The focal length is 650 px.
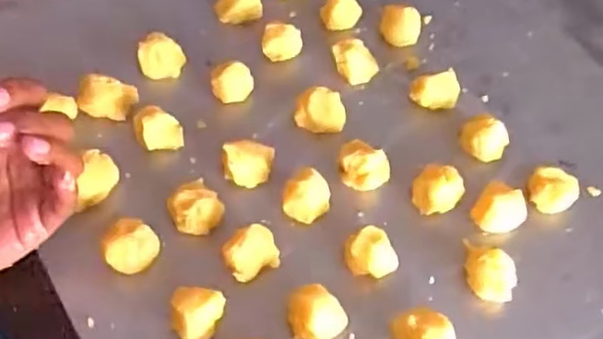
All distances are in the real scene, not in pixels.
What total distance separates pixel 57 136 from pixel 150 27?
0.580 feet

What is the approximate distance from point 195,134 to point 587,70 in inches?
12.56

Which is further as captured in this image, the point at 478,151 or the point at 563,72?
the point at 563,72

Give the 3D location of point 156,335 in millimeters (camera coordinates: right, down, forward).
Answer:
(-85, 98, 378)

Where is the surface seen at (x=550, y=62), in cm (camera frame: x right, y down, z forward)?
(20.2, -8.7, 52.7)

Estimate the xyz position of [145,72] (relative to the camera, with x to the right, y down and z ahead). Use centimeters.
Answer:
(-11.6, -7.2, 48.6)

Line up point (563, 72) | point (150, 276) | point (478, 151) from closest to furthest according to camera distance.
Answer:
1. point (150, 276)
2. point (478, 151)
3. point (563, 72)

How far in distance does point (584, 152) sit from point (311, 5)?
246 millimetres

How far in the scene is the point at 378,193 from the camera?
0.449m

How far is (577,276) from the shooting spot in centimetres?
42.7

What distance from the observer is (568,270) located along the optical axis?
430mm

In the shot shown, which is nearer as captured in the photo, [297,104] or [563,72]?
[297,104]

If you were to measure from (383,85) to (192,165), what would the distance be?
160 millimetres

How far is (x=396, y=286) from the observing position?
0.414 metres

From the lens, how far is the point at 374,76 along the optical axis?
1.658ft

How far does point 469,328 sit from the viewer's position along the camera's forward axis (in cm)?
40.2

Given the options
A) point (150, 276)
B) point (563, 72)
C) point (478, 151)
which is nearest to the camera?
point (150, 276)

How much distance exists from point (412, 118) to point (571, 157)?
12.1 cm

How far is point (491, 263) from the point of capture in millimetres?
404

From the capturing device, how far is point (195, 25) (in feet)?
1.737

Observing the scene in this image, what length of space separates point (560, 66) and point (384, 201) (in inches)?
7.93

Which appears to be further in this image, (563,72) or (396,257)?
(563,72)

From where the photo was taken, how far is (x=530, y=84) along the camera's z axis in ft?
1.691
